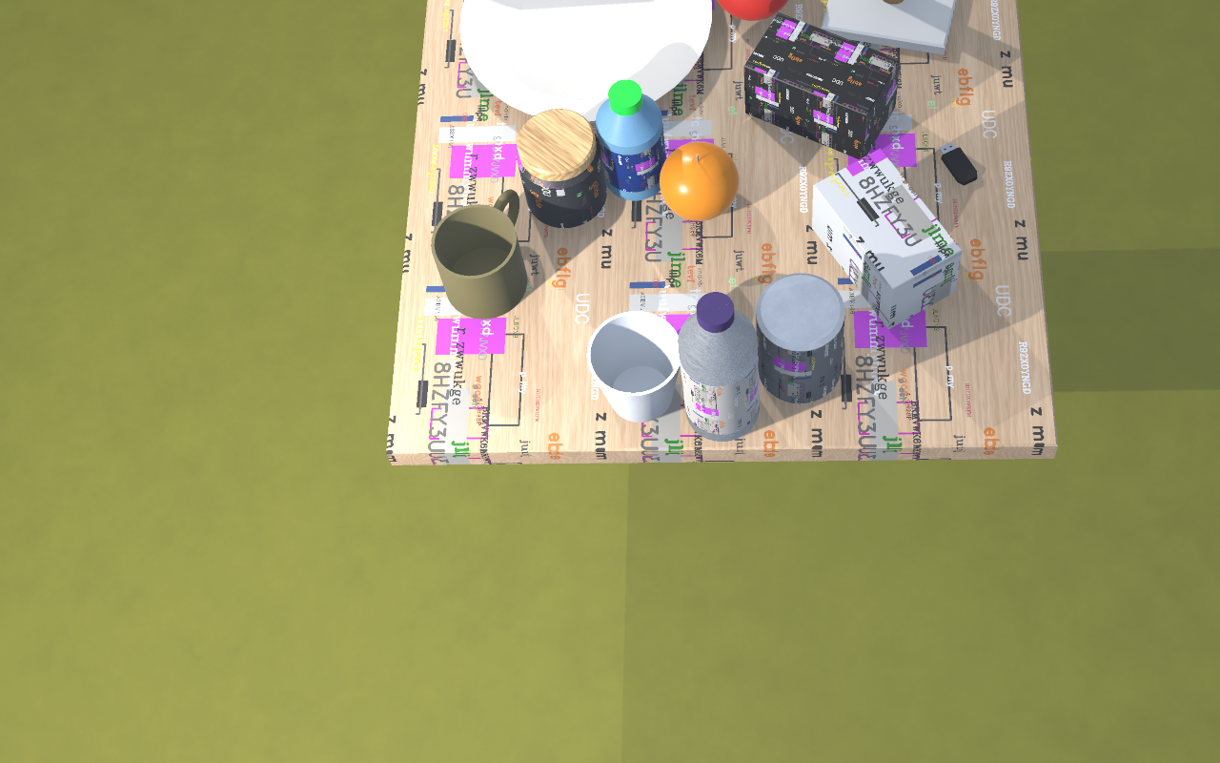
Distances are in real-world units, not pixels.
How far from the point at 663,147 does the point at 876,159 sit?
0.196 m

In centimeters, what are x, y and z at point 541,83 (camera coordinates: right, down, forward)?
(-6.6, -29.0, 172.9)

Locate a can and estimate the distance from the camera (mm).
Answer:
[800, 338], 1465 mm

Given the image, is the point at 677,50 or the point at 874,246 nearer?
the point at 874,246

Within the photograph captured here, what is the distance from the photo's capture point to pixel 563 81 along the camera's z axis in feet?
5.679

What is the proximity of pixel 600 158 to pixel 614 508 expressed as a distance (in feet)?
2.637

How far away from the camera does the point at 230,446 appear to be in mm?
2416

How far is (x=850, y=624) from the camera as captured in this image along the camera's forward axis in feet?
7.310

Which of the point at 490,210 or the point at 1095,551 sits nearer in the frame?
the point at 490,210

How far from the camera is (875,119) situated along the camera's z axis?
163.5cm

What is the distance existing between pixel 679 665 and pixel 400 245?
0.740 m

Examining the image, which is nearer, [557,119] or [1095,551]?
[557,119]

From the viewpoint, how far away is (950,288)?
62.32 inches

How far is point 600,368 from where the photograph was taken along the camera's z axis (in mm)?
1543

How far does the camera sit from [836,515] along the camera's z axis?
229.4 centimetres

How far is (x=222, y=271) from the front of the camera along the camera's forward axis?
2542mm

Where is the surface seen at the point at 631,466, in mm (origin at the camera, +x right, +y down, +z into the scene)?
(28, 113, 2350)

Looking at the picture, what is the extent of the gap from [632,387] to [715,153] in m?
0.228

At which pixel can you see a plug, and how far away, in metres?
[958,164], 1.645 metres
